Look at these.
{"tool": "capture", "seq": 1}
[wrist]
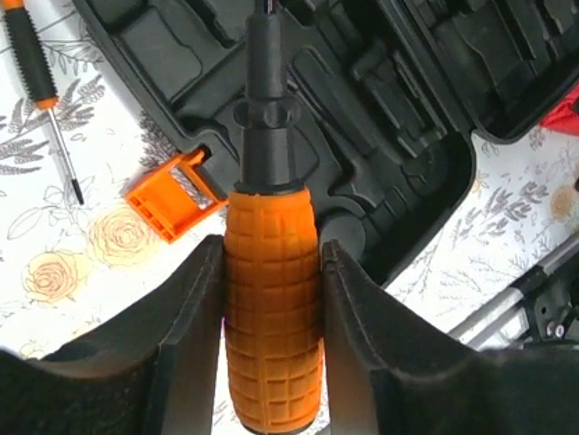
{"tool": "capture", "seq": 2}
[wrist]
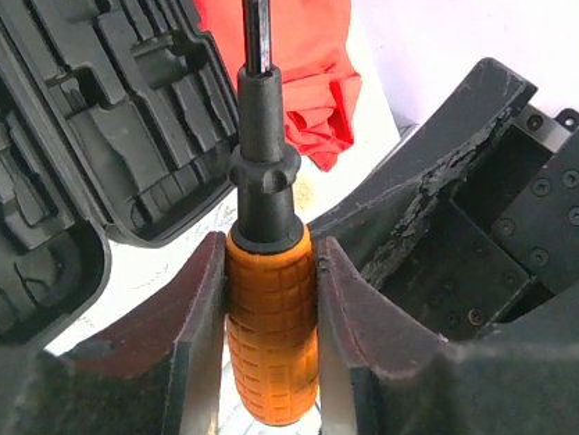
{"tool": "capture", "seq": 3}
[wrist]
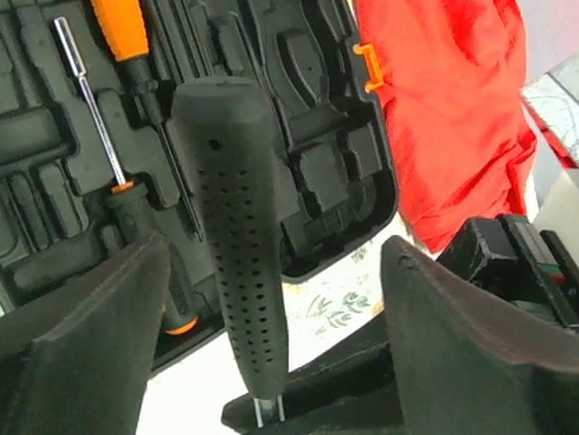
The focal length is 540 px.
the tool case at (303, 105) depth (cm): 41.4
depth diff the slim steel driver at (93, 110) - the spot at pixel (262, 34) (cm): -7.8
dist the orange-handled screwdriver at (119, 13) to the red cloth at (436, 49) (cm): 30.6
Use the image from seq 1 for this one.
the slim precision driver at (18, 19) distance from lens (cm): 23.6
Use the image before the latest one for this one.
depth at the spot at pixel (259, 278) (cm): 12.7
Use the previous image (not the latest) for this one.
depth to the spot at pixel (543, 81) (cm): 62.6
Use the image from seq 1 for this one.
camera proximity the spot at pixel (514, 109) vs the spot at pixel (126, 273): spot at pixel (126, 273)
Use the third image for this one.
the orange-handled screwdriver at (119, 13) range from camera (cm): 30.5
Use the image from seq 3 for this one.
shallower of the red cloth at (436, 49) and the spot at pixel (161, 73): spot at pixel (161, 73)
